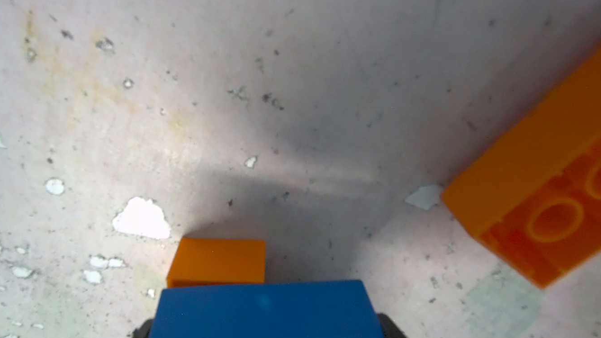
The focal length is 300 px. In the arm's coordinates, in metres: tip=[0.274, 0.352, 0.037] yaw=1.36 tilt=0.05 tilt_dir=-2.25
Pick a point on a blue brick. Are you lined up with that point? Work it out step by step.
Blue brick: pixel (262, 315)
Where the gripper would land: (260, 328)
Gap right in the image ≈ 0.001 m
Gap up in the image ≈ 0.014 m
Image right, in the arm's axes = (cos(yaw), sin(yaw)) = (cos(1.36), sin(1.36)) = (0.209, 0.978)
Image up, in the arm's axes = (-sin(yaw), cos(yaw)) = (-0.978, 0.209)
Move = gap right · image right + gap up · image up = 0.001 · (0.209, 0.978) + 0.014 · (-0.978, 0.209) = (-0.013, 0.004) m
Target = tip + move = (0.274, 0.352) + (-0.013, 0.004) = (0.261, 0.356) m
Distance to move = √((-0.013)² + 0.004²) = 0.014 m
Lined up (within 0.02 m)? 0.014 < 0.02, so yes
